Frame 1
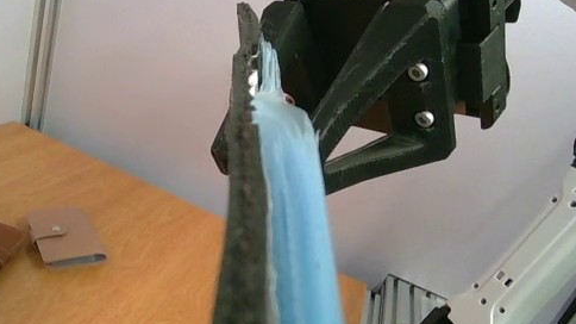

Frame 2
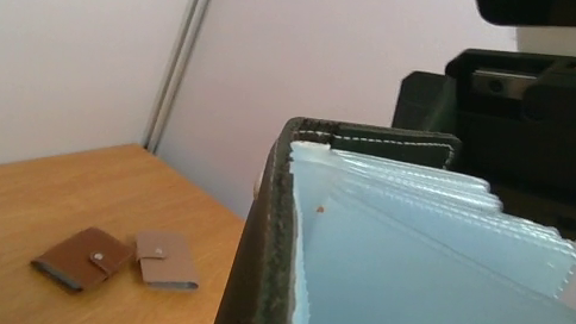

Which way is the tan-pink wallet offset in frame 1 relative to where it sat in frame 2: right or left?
left
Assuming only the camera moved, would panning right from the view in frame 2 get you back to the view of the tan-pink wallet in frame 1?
yes
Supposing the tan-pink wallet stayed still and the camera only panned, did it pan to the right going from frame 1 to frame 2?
no
